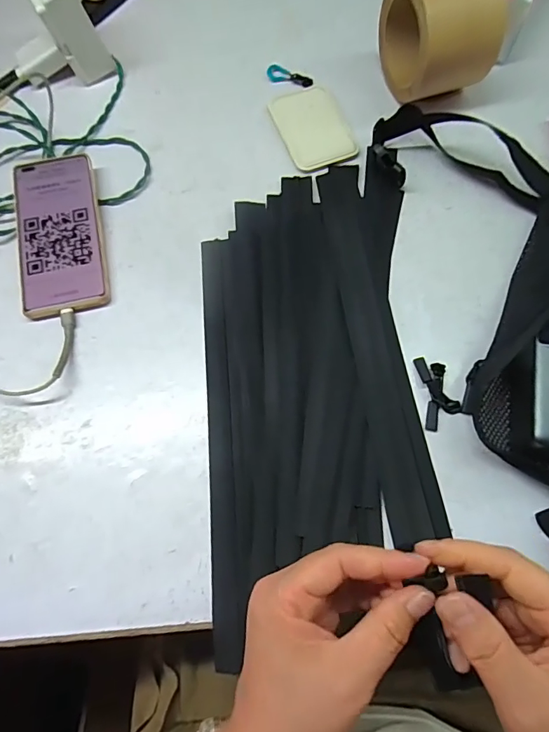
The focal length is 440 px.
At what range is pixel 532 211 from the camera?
41.2 cm

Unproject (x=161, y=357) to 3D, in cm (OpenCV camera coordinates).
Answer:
(-9.9, -0.7, 38.9)

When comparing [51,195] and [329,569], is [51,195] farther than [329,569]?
Yes

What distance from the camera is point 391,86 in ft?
1.562

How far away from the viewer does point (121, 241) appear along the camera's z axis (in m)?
0.429

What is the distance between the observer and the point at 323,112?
0.463m

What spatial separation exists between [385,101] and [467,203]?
151 mm

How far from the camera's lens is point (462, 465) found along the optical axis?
0.351 m

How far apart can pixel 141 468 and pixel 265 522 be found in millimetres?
109

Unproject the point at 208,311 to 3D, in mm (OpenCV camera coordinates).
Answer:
(-60, -50, 403)

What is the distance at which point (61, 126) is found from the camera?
470 mm

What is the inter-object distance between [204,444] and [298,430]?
0.078 m

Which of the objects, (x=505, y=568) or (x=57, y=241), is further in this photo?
(x=57, y=241)

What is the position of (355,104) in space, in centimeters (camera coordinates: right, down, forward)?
(8.8, -28.5, 48.6)

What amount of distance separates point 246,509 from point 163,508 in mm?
66

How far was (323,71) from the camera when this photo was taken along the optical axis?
0.499m

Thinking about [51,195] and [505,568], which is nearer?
[505,568]

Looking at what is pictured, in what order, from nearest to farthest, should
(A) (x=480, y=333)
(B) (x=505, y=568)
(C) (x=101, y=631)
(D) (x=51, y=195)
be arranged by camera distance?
(B) (x=505, y=568)
(C) (x=101, y=631)
(A) (x=480, y=333)
(D) (x=51, y=195)

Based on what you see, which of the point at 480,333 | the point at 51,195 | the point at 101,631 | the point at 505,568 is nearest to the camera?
the point at 505,568

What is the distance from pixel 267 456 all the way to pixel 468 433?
163 millimetres

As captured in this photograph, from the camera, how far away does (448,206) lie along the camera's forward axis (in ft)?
1.427

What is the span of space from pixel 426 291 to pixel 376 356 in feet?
0.277

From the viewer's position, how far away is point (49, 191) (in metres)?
0.429
